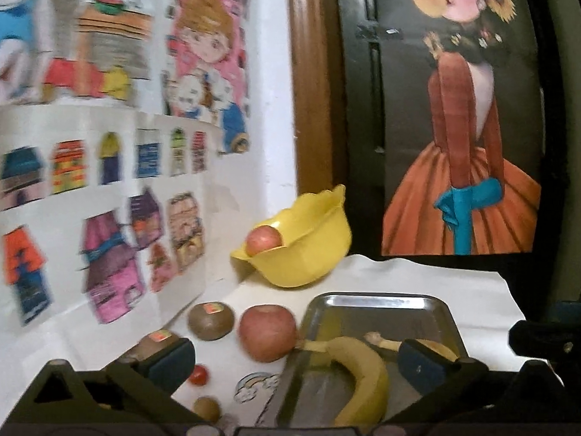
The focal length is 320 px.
Q1. Would a 50mm slot accommodate the red apple at (268, 333) widthwise? Write 1 for yes and 0 for no.
A1. 0

Q2. checking depth order, the yellow bowl at (323, 221) or the metal tray at (314, 387) nearer the camera?
A2. The metal tray.

Q3. camera to the red apple at (268, 333) distance pls
I need it in millimeters.
A3. Approximately 338mm.

Q4. Give me the depth of the banana at (366, 407). I need it in millimeters.
A4. Approximately 248mm.

